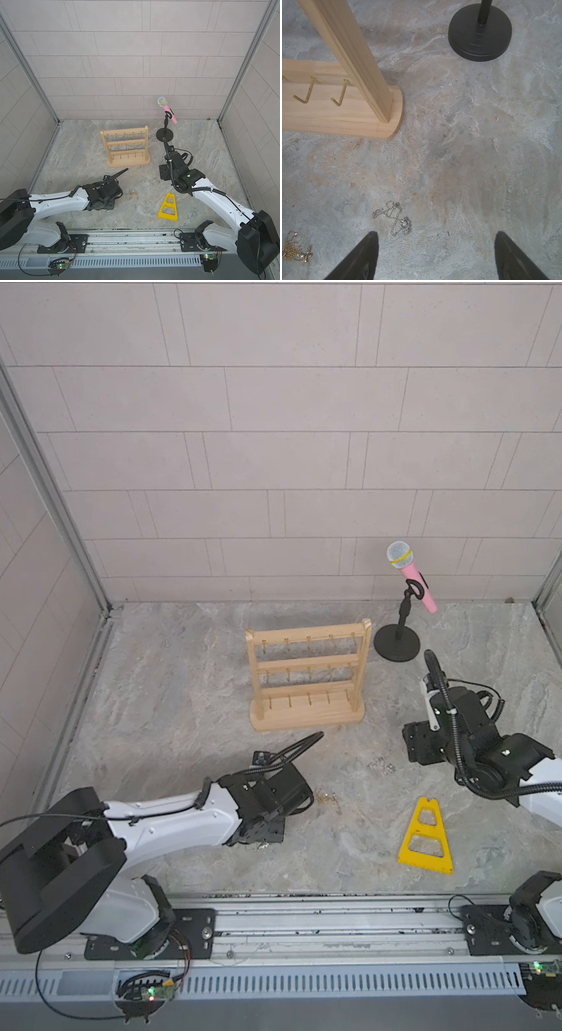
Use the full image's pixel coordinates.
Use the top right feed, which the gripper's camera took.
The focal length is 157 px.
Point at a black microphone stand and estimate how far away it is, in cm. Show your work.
Location: (480, 36)
Edges: (450, 44), (509, 20)
Apparent size = √((509 - 450)² + (44 - 20)²) = 64 px
Actual size ≈ 12.0 cm
Depth = focal length · actual size / apparent size = 157 · 12.0 / 64 = 29.4 cm
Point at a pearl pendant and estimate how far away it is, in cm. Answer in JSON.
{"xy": [405, 224], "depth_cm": 21.8}
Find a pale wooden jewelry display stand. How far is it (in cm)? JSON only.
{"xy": [324, 114], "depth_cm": 25.6}
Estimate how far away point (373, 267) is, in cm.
8.5
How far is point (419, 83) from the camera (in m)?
0.283
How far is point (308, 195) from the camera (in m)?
0.234
